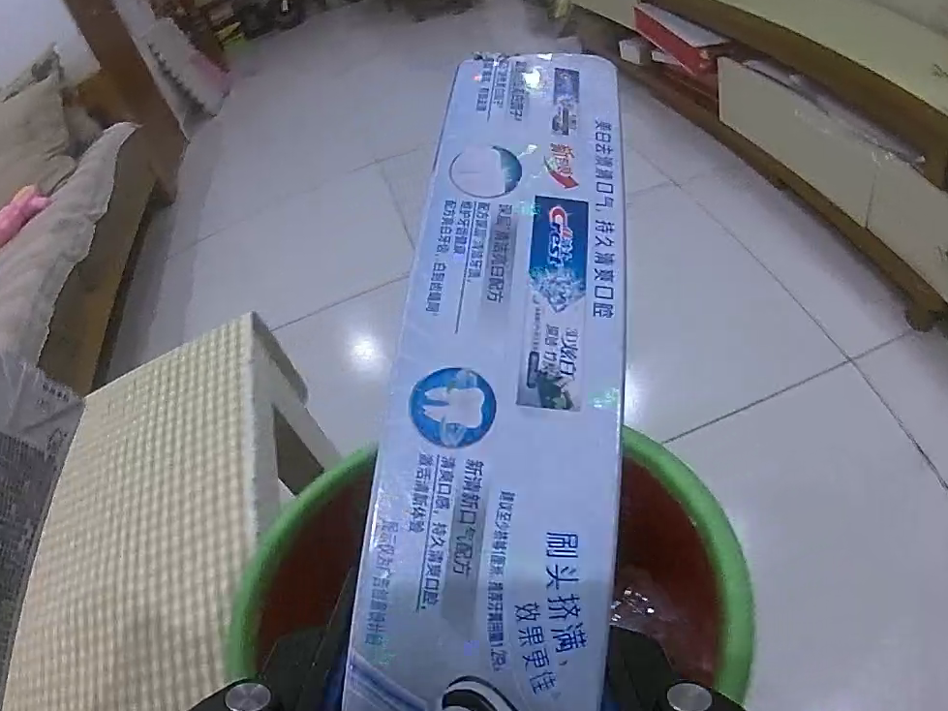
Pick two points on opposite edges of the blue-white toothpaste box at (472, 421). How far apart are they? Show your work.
Actual size ≈ 3.6 cm
Edge pixels: (386, 412), (620, 437)
Size in the image = √((620 − 386)² + (437 − 412)²) = 235 px
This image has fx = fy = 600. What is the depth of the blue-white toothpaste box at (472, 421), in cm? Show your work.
Depth = focal length × actual size / size in the image = 600 × 3.6 / 235 = 9.2 cm
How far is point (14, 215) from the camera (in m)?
1.159
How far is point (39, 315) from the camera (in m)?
0.894
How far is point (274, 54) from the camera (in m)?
2.936
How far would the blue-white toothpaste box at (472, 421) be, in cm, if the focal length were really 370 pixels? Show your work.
Depth = focal length × actual size / size in the image = 370 × 3.6 / 235 = 5.7 cm
